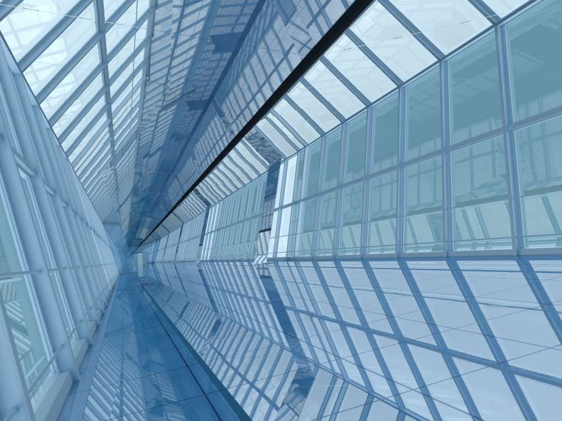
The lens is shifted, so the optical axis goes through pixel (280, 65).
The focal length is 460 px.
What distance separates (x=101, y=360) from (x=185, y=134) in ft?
25.4

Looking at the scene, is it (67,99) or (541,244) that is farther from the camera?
(541,244)

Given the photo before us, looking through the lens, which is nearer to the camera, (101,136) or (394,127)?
(101,136)

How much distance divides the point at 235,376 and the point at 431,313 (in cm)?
207

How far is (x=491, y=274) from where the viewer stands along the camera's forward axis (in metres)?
6.29

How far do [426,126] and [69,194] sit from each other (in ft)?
118

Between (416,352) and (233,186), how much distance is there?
1018 inches

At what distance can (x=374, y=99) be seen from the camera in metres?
14.2

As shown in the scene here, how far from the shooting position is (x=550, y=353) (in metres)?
2.81

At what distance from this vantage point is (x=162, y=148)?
1389cm

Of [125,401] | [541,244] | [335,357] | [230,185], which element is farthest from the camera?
[541,244]

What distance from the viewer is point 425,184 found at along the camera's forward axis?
39.0m

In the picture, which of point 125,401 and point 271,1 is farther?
point 271,1

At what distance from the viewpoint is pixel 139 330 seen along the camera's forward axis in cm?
637

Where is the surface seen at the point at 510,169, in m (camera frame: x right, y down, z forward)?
(4.27, 1.94, 8.66)

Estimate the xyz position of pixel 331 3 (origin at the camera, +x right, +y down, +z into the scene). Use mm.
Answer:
(651, -808, 6020)

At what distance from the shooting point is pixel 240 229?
49920 mm

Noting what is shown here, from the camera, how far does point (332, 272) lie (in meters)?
10.4

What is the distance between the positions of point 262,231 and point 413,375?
60.9 feet

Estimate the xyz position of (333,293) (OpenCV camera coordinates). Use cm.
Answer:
(79, 340, 693)

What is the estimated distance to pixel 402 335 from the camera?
3816 mm

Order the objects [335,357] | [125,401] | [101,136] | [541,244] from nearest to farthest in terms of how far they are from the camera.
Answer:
1. [125,401]
2. [335,357]
3. [101,136]
4. [541,244]

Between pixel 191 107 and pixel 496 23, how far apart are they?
22.3ft
